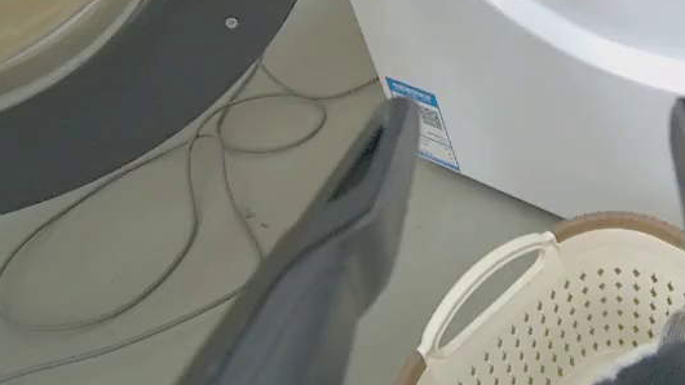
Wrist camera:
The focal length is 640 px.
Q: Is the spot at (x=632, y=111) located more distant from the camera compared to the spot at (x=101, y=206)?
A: no
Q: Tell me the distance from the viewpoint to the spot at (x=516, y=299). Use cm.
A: 43.4 centimetres
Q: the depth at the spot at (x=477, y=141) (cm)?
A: 59.4 centimetres
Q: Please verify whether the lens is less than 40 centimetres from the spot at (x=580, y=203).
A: no
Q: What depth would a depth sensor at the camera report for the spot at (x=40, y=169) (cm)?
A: 47.1 centimetres
